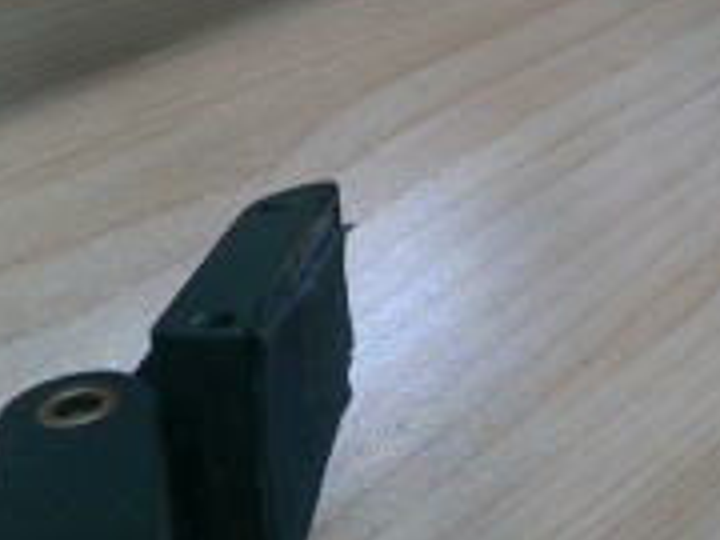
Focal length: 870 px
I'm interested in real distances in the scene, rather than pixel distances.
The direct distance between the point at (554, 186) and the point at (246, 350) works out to 11.4 cm.
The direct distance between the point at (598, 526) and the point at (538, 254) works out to 5.3 cm.
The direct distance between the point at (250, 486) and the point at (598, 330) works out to 10.0 cm.
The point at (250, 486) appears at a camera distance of 8.2 cm.
